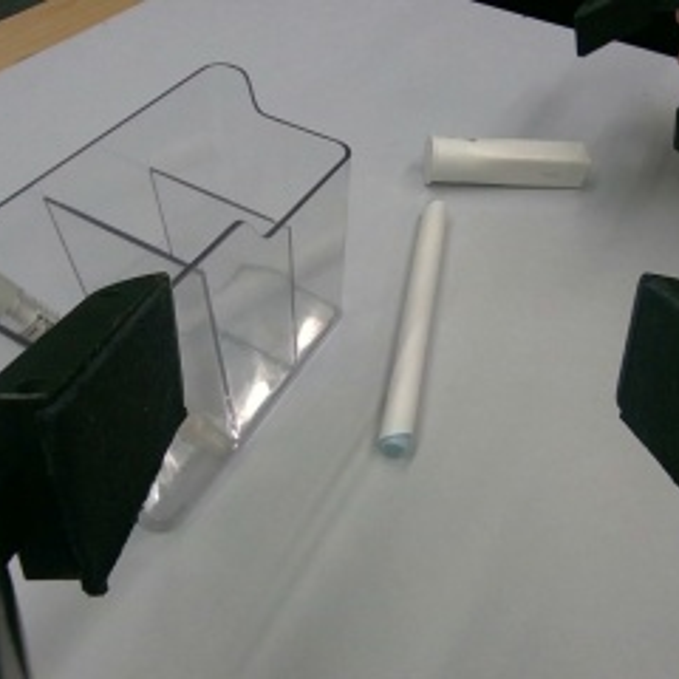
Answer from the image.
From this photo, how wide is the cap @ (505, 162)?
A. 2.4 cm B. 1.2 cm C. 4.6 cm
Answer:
A. 2.4 cm
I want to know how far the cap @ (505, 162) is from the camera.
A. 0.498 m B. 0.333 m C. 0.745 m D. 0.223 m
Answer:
B. 0.333 m
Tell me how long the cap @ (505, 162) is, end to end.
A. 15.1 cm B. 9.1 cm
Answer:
B. 9.1 cm
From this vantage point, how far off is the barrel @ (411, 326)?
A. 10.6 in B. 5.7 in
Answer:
A. 10.6 in
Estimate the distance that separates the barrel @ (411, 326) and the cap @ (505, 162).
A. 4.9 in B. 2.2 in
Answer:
A. 4.9 in
